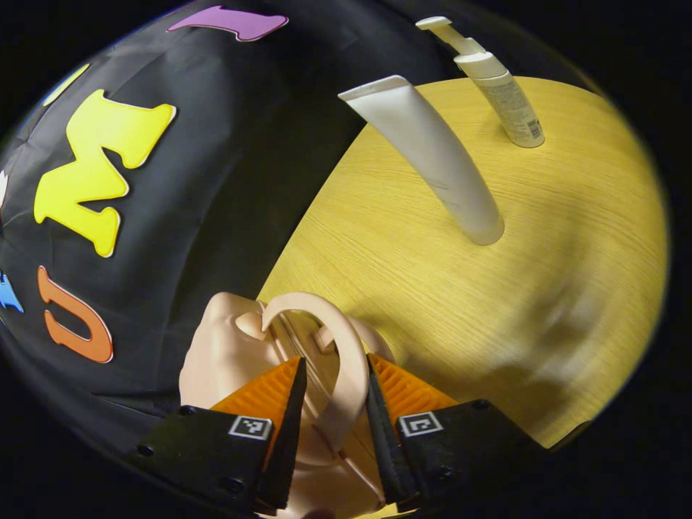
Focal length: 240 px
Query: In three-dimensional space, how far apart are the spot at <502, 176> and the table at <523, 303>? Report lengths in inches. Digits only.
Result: 5.3
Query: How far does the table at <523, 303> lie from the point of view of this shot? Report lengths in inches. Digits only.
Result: 4.9
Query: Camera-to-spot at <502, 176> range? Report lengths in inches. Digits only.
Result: 6.6
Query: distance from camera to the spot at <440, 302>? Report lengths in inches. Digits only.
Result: 6.8
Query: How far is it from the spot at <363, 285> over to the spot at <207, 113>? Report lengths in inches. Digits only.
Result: 14.8
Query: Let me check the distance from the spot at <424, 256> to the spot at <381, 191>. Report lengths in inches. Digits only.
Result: 5.0
